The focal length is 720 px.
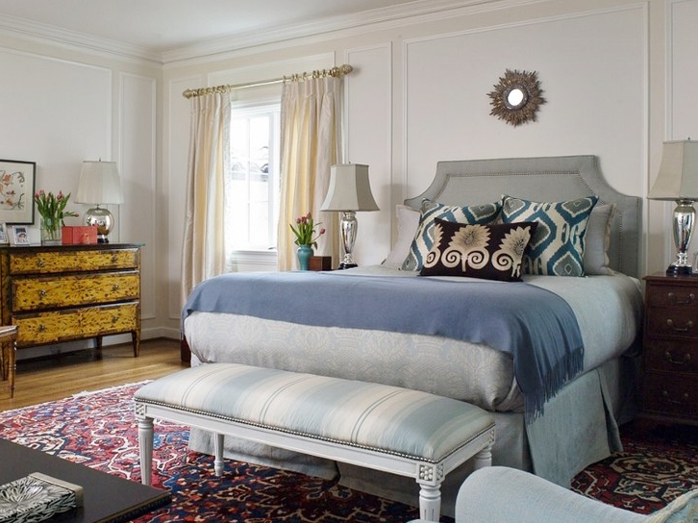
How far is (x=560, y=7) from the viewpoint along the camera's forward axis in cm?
450

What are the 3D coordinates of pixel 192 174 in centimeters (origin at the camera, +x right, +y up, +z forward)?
(-134, 75, 616)

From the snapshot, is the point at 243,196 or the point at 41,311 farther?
the point at 243,196

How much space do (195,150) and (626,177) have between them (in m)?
3.50

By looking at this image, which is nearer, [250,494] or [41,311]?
[250,494]

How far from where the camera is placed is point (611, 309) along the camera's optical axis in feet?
11.3

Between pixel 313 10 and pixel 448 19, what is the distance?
97 cm

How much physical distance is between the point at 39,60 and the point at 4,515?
486cm

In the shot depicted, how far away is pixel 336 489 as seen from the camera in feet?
9.54

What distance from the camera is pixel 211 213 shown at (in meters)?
6.03

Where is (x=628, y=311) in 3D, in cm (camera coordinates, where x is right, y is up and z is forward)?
(139, -25, 367)

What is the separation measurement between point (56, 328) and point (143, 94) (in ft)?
7.64

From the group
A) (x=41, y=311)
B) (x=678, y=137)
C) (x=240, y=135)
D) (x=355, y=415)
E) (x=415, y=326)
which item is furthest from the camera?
(x=240, y=135)

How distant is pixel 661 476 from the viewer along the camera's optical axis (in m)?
3.10

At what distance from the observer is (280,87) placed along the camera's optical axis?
18.7 feet

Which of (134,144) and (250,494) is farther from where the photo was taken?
(134,144)

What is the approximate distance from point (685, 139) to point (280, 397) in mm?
2786

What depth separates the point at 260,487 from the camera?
2925 mm

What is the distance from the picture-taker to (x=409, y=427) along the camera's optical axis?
7.21ft

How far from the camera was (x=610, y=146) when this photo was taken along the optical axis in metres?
4.35

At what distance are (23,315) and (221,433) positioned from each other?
9.52 feet

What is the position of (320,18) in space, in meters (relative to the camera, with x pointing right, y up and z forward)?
(-0.21, 1.82, 5.37)

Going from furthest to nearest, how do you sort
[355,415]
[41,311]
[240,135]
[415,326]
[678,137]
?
[240,135]
[41,311]
[678,137]
[415,326]
[355,415]
